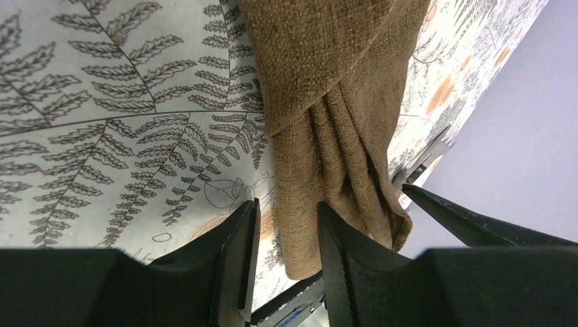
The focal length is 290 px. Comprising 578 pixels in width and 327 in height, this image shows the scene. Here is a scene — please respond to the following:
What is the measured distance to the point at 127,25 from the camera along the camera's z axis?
0.067 m

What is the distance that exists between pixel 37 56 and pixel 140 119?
27 millimetres

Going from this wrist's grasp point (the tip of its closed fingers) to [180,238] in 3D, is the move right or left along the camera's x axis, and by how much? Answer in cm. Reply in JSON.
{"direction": "left", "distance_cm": 4.5}

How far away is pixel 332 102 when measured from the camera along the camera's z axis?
0.119 m

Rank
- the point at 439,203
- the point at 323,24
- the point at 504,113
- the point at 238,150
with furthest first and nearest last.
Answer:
1. the point at 504,113
2. the point at 439,203
3. the point at 238,150
4. the point at 323,24

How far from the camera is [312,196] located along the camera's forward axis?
0.537ft

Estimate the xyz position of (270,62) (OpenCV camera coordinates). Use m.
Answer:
(-0.006, -0.033, 0.093)

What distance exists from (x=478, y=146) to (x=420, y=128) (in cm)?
43.1

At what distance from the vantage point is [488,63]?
0.446m

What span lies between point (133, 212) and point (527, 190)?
77.8 cm

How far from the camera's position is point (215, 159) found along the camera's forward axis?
0.114 metres

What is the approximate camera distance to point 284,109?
0.106 m

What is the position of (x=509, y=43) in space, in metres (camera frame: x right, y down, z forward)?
(0.367, -0.206, 0.485)

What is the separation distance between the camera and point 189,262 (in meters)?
0.069

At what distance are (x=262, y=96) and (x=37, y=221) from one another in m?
0.079

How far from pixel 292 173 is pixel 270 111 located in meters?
0.040

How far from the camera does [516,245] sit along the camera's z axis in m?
0.151

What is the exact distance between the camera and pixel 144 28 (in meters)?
0.070

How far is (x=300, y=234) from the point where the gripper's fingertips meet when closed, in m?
0.043

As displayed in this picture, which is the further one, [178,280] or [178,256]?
[178,256]

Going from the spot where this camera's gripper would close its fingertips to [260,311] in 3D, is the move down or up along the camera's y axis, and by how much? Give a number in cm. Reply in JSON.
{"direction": "down", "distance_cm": 12.5}

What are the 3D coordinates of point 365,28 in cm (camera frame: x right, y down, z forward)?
(2.3, -4.2, 8.9)

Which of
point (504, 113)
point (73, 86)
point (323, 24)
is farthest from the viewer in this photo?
point (504, 113)

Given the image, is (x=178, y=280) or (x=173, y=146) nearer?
(x=178, y=280)

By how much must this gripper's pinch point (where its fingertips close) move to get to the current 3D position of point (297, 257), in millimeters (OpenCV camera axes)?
(7, 45, 58)

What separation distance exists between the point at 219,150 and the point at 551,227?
2.547ft
